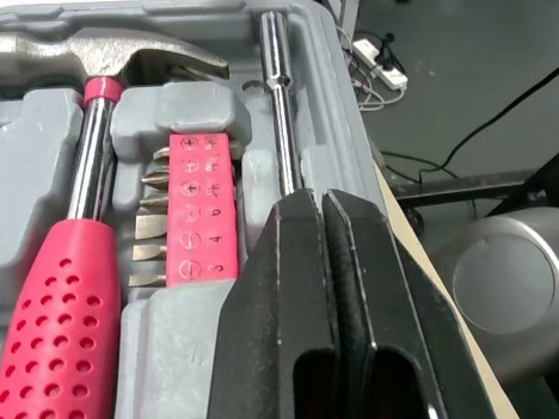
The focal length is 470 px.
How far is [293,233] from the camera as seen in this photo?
7.8cm

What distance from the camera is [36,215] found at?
0.12m

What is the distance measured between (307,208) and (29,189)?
7.6cm

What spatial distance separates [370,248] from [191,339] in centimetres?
4.1

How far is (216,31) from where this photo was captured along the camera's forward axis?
16.5 centimetres

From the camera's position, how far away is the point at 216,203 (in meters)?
0.11

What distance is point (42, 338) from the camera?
9.2 centimetres

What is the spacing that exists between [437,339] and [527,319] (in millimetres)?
242

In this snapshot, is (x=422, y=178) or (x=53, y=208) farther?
(x=422, y=178)

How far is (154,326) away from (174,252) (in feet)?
0.06

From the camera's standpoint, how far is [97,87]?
145 mm

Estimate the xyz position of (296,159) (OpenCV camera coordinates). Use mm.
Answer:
(5, -14, 126)

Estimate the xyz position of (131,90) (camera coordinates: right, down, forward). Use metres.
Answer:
(-0.044, -0.036, 0.143)

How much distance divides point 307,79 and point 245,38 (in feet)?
0.10

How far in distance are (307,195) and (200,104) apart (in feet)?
0.17

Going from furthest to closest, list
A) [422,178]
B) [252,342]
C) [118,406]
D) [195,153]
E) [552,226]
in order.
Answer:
[422,178]
[552,226]
[195,153]
[118,406]
[252,342]

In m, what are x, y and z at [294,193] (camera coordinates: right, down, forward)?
(0.003, -0.003, 0.104)

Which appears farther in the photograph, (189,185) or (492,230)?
(492,230)

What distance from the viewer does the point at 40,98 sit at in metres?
0.14

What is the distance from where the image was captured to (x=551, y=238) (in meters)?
0.27

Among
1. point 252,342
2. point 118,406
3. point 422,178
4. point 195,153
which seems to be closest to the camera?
point 252,342

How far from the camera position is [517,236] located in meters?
0.28

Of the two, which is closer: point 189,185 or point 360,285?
point 360,285
